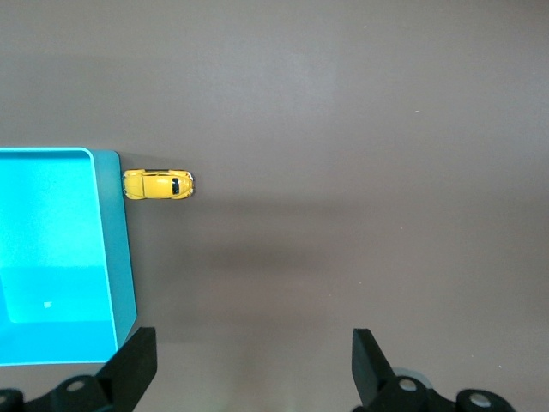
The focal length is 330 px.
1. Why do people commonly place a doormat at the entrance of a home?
A doormat allows people to wipe dirt and moisture from their shoes before they enter.
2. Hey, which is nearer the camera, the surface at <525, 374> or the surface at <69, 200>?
the surface at <69, 200>
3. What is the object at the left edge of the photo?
It is a blue open-topped plastic container.
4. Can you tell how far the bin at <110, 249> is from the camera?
48.3 cm
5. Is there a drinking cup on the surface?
No, there is not.
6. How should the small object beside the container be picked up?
It should be gripped gently across its narrow sides and lifted straight up, keeping the gripper clear of the container's wall.
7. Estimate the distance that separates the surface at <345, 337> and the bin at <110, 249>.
44.2 cm
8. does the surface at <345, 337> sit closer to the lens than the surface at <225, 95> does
no
